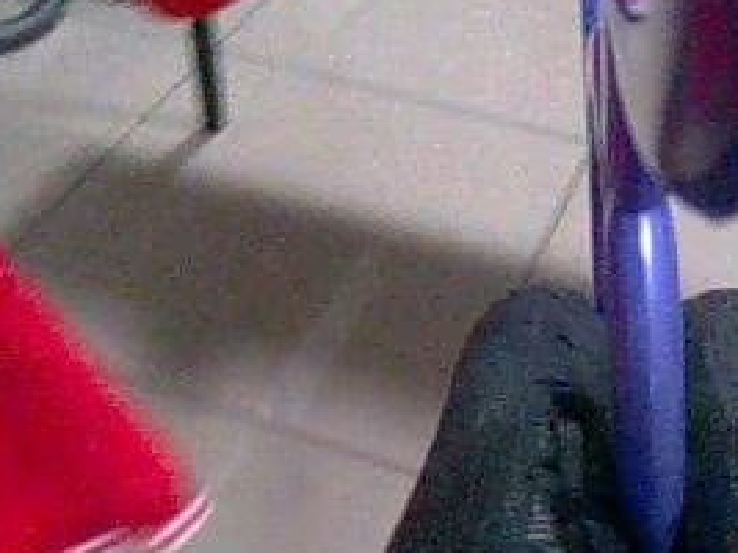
Let me know the depth of the surface at (617, 493). Use metres. Leave out the unit.
0.066
How far is the surface at (31, 496) from me, looking through this camera, in metres? Leave out the unit.
0.365
depth from camera for the surface at (460, 421)
Use metres. Leave out the unit.
0.073
What's the additional depth of the surface at (89, 452) compared with the surface at (717, 64), in metres? Leave out the unit.
0.296
Can you estimate how far the surface at (717, 64) is from the surface at (89, 452), in metres? Leave out the unit.
0.322
In three-dimensional space, how far apart are the surface at (628, 396) and the surface at (460, 421), in metres? Leave out the unit.
0.012
Checking: how far is the surface at (628, 396) from my camera right now, in metres? Leave out the unit.
0.067
Compute the norm of the vector from the surface at (617, 493) to the surface at (529, 485). Use metres. Leave out the unit.
0.006
